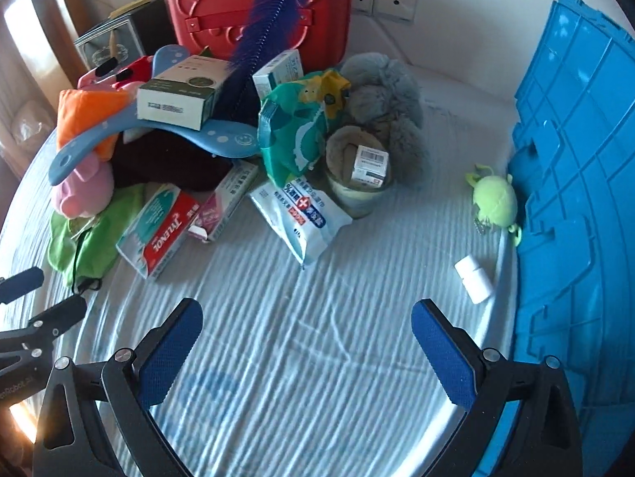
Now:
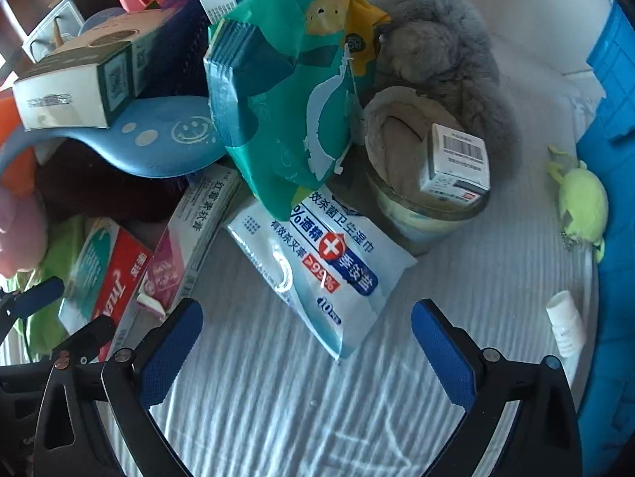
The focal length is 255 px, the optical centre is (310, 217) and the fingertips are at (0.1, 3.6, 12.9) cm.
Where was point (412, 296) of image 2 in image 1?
[349, 241]
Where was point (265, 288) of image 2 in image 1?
[267, 226]
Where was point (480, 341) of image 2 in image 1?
[396, 276]
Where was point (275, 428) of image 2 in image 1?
[260, 315]
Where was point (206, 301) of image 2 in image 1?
[231, 235]
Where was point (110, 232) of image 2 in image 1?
[173, 192]
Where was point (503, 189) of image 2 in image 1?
[421, 188]
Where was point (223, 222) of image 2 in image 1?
[247, 192]
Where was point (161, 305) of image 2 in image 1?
[206, 231]
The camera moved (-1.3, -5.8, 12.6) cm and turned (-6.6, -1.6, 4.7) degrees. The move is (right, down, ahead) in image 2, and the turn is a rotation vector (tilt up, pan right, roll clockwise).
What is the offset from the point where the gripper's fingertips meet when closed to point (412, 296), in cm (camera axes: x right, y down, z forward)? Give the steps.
In image 1: (349, 241)
Lens distortion: too large to triangulate
Depth ≈ 14.4 cm
Right of the camera ≈ 6.4 cm
Down from the camera ≈ 4.9 cm
From the fingertips = (right, down, depth) - fingertips = (6.4, 4.9, 14.4) - (0.1, 3.6, 12.9) = (6.3, 1.3, 1.5) cm
Between the fingers? no
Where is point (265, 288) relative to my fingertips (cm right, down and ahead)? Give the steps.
In image 1: (267, 226)
Lens distortion: small
With the camera's turn undone = (267, 226) rotated by (6.6, 1.6, -4.7) degrees = (274, 200)
Parallax in y = 200 - 288 = -88 px
Pixels from centre = 200 - 217 = -17 px
Depth = (focal length × move down - pixels from centre × move ahead) / parallax = (255 × (-5.8) - (-17) × 12.6) / (-88) = (-1479 - (-214.2)) / (-88) = -1264.8 / (-88) = 14.4 cm
Right of the camera ≈ -2.6 cm
Down from the camera ≈ 4.2 cm
From the fingertips = (right, down, depth) - fingertips = (-2.6, 4.2, 14.4) - (0.1, 3.6, 12.9) = (-2.7, 0.6, 1.5) cm
Between the fingers? maybe
